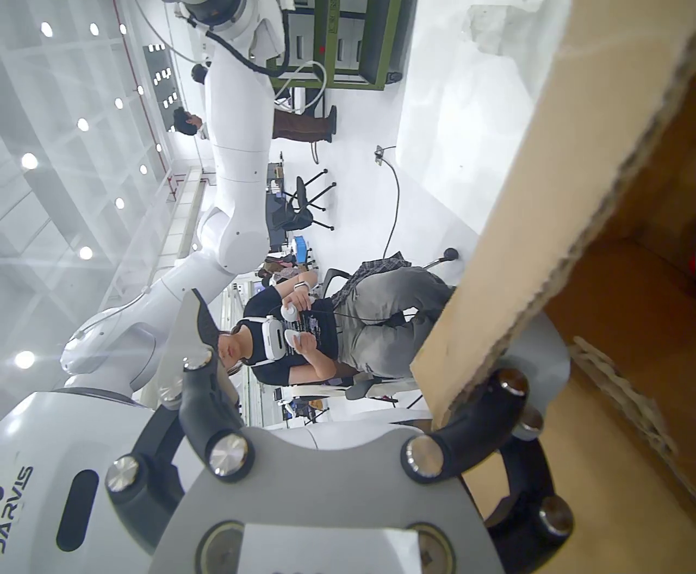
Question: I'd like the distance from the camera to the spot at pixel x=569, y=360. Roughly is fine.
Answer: Approx. 0.07 metres

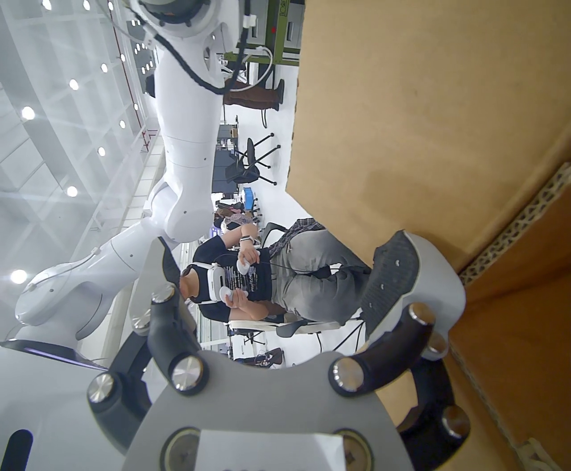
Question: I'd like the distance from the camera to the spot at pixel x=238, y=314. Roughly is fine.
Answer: Approx. 1.04 metres

